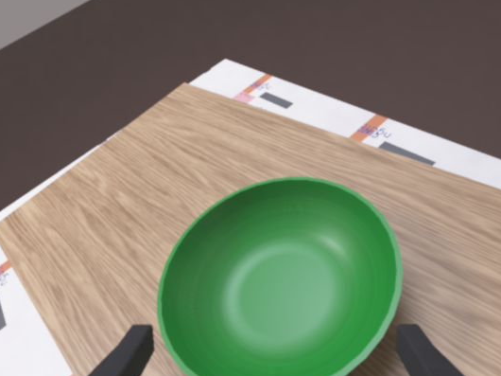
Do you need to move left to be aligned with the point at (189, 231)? Yes
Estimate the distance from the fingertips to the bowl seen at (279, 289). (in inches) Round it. 4 inches
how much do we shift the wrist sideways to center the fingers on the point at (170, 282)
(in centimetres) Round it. 7 centimetres left
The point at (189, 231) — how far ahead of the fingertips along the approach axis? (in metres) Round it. 0.11 metres
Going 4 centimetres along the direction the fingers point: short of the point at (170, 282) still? Yes
